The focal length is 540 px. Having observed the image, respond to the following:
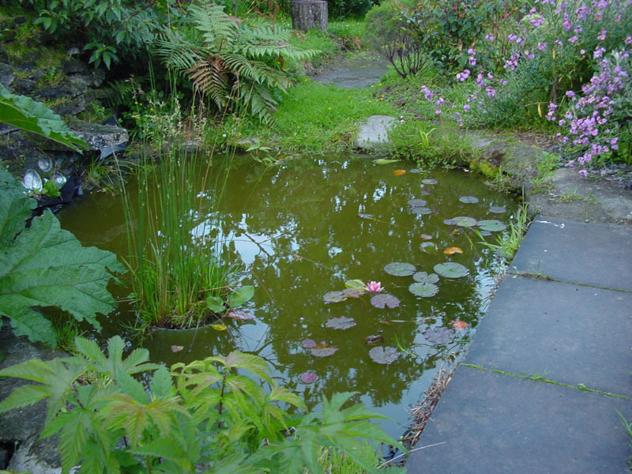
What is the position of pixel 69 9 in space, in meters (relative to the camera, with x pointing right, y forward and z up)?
(-1.86, 4.11, 1.72)

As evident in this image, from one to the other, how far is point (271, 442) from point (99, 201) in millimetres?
3129

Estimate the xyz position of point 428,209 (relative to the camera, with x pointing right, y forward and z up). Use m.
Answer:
(0.73, 3.52, 0.18)

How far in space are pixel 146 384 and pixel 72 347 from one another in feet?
1.17

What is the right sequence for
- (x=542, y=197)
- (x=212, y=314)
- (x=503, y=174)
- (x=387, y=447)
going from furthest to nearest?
(x=503, y=174), (x=542, y=197), (x=212, y=314), (x=387, y=447)

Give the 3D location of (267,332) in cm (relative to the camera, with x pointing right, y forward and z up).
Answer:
(-21, 238, -42)

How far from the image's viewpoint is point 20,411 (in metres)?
1.59

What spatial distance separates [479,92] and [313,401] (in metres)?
3.79

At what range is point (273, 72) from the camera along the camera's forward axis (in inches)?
204

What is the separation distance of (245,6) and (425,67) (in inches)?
115

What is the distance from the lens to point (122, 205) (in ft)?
12.2

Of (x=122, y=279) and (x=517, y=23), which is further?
(x=517, y=23)

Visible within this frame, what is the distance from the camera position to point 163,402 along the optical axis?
89cm

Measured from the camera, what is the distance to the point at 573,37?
13.3ft

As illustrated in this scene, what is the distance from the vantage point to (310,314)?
2.47 m

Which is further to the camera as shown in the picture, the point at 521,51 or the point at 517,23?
the point at 517,23

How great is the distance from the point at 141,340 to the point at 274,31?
4.21 m

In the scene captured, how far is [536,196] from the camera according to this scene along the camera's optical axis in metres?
3.38

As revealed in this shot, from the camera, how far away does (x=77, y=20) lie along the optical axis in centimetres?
424

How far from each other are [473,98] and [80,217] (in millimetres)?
3379

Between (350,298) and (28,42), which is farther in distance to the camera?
(28,42)

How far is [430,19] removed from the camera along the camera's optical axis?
593 centimetres

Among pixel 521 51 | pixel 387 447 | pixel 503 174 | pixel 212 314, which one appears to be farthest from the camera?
pixel 521 51
